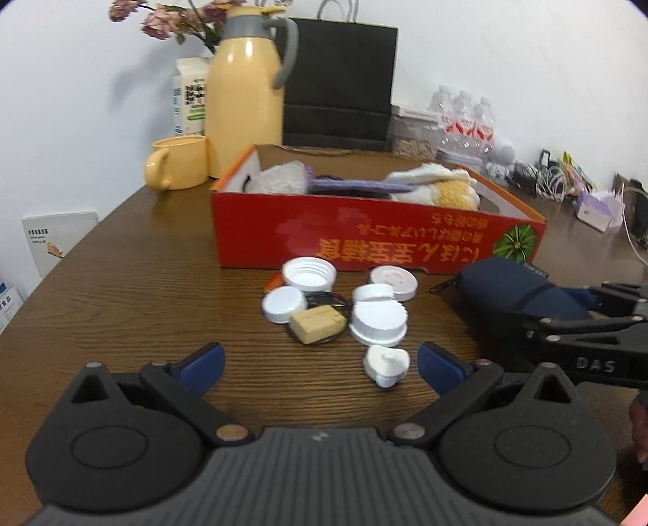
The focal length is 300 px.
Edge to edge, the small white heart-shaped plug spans 2.8 cm.
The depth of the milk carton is 46.7 cm.
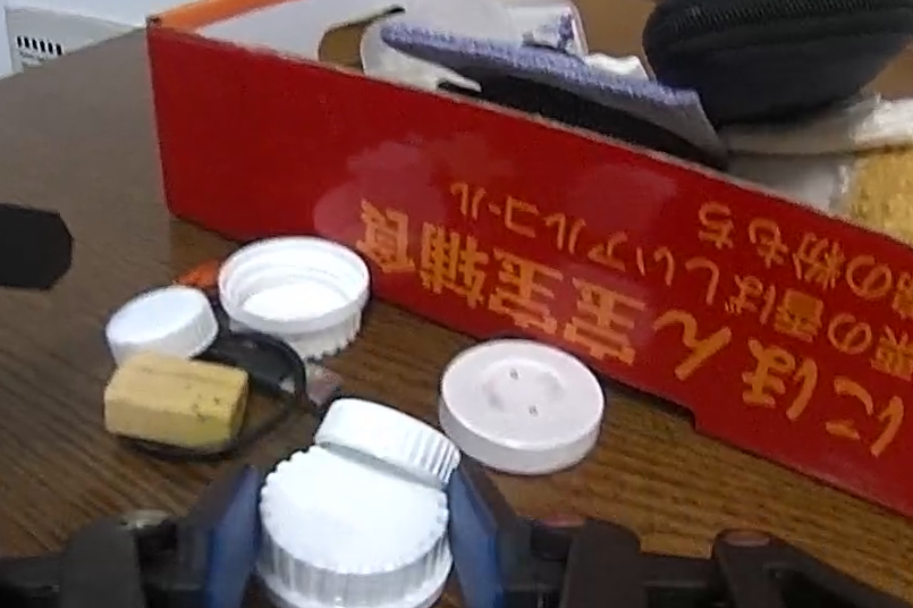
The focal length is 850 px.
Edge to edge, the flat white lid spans 4.0 cm.
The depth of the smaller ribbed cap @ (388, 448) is 13.7 cm.
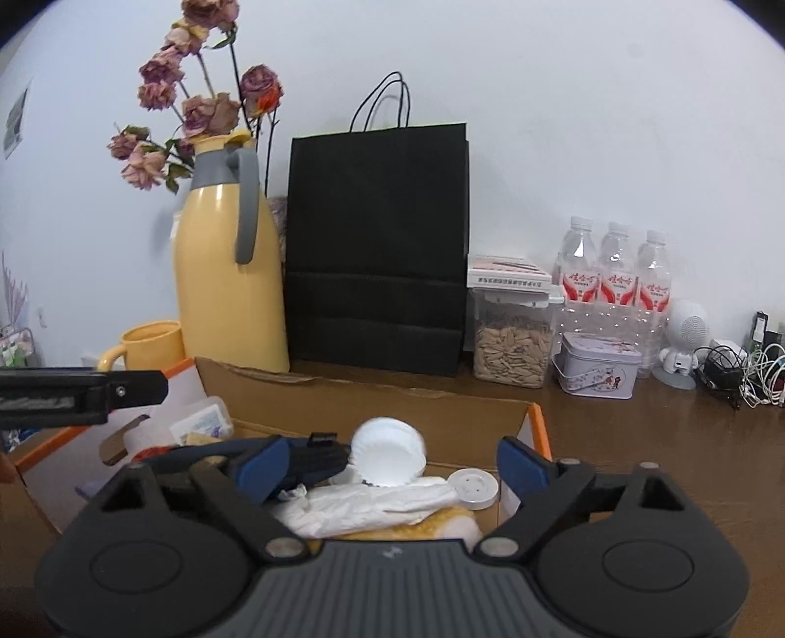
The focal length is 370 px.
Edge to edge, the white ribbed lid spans 3.1 cm.
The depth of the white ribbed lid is 14.6 cm.
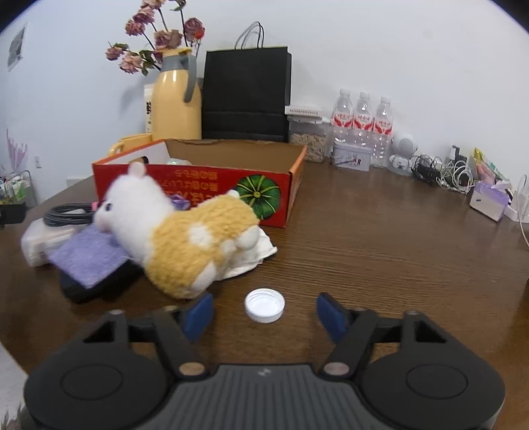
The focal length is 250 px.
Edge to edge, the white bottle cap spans 3.1 cm.
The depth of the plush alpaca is 16.5 cm.
